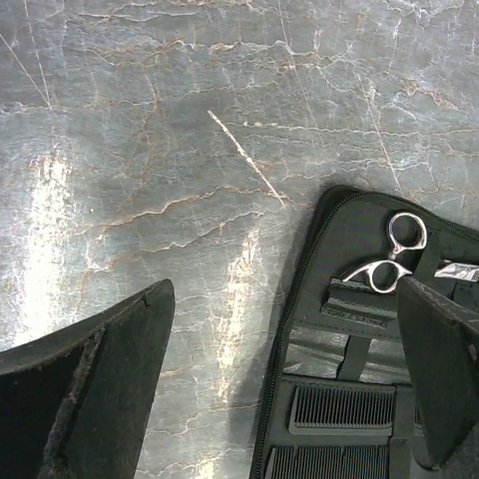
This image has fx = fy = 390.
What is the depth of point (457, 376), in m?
0.096
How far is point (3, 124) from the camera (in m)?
0.178
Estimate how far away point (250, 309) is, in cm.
24.0
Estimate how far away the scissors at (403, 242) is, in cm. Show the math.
Actual size ≈ 5.5 cm
Edges: (370, 285), (421, 219)
Size in the image = √((421 − 370)² + (285 − 219)²) = 83 px
Depth = focal length × actual size ÷ size in the image = 390 × 5.5 ÷ 83 = 25.8 cm
